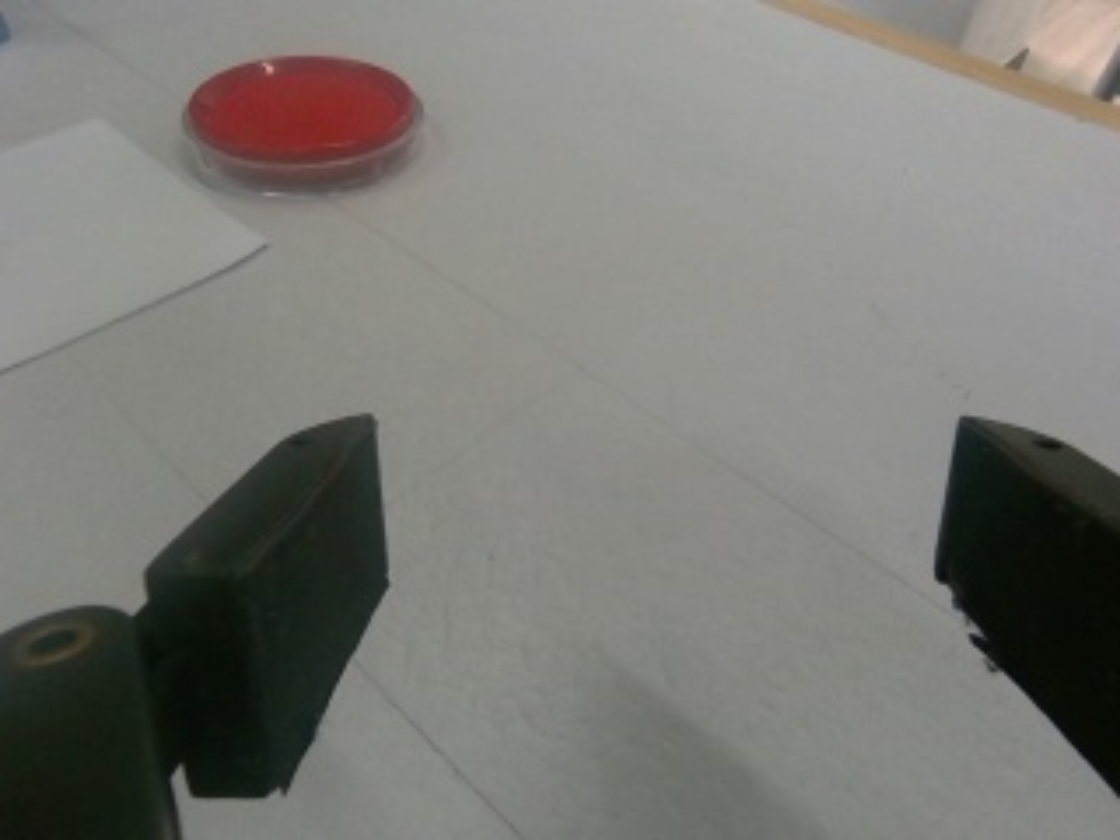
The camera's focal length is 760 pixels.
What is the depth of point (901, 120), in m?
0.33
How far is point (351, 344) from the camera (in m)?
0.20
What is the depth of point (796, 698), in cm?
14.6
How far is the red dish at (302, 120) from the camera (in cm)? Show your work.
True size ≈ 7.4 cm
Opposite edges: (187, 122), (418, 122)
Apparent size = 418 - 187 = 231 px
Depth = focal length · true size / apparent size = 760 · 7.4 / 231 = 24.3 cm
